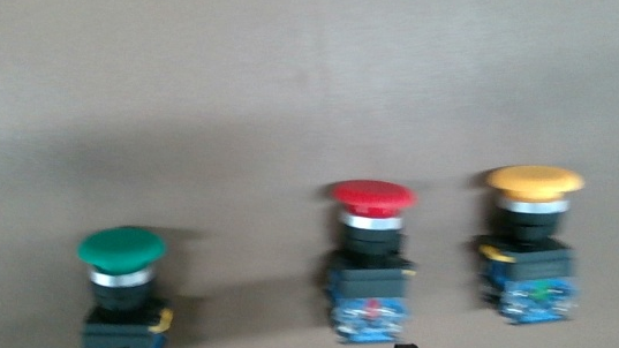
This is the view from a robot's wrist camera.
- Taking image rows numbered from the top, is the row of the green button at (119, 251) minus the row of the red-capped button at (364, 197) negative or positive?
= positive
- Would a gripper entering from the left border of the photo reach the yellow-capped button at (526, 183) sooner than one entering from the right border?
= no
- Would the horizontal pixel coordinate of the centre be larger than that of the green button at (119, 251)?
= yes
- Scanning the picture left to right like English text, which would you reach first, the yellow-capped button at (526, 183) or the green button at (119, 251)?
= the green button
